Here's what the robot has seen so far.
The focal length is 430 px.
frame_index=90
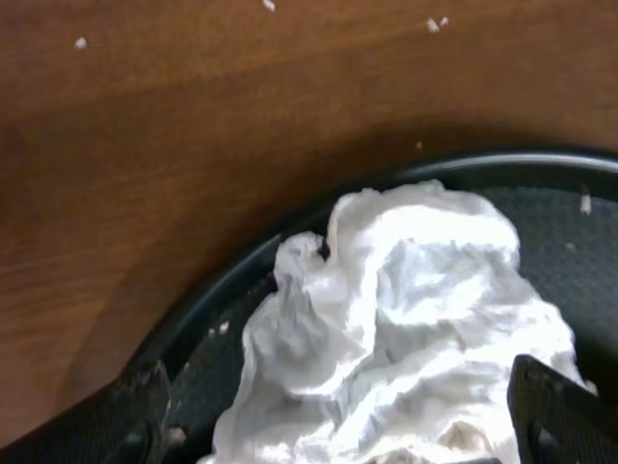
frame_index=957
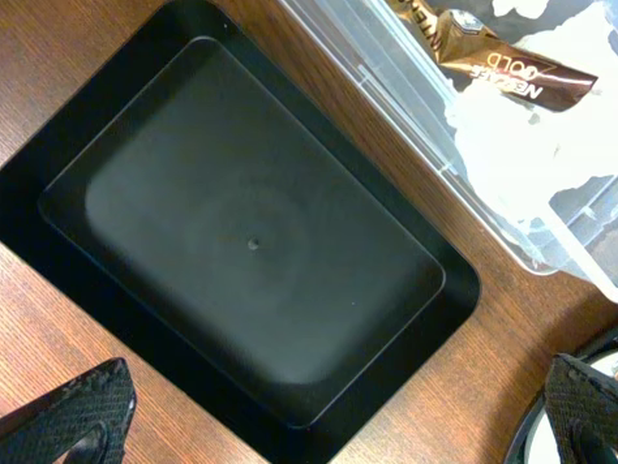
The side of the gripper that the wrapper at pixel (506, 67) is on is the right.
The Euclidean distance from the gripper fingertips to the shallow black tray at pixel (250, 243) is two hundred fifteen millimetres.
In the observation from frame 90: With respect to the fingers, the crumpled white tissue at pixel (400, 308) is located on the right.
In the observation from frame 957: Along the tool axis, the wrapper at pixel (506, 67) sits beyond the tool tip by two hundred twenty millimetres.
